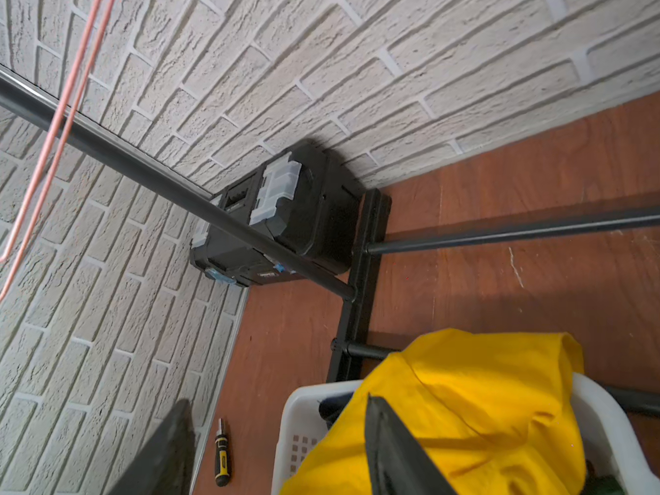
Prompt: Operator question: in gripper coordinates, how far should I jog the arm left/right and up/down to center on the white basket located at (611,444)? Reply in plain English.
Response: In the gripper's frame, pointing the fingers straight at the white basket located at (611,444) calls for a shift of 212 millimeters right and 124 millimeters down.

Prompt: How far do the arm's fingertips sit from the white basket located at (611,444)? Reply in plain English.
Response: From the end effector fingertips to the white basket located at (611,444) it is 256 millimeters.

